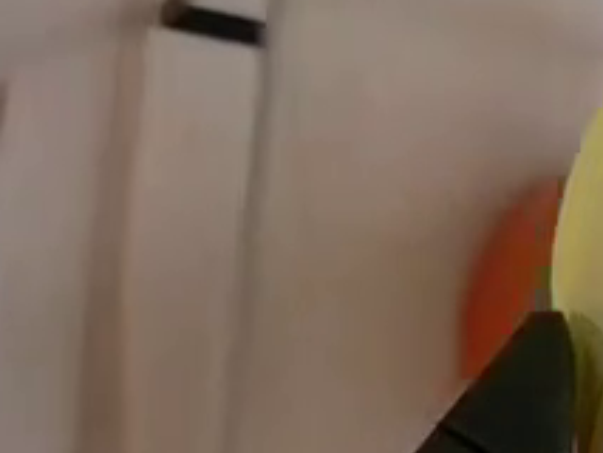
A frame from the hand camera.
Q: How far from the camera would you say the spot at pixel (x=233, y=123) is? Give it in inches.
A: 14.7 inches.
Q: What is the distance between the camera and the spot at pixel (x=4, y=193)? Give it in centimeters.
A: 34.8 centimeters.
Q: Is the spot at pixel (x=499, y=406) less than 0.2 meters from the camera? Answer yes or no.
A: Yes.
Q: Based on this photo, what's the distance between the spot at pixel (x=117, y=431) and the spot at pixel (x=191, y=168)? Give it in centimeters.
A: 10.0 centimeters.
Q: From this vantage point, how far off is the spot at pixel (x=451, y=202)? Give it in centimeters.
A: 23.7 centimeters.
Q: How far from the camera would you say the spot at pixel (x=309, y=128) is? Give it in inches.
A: 8.9 inches.
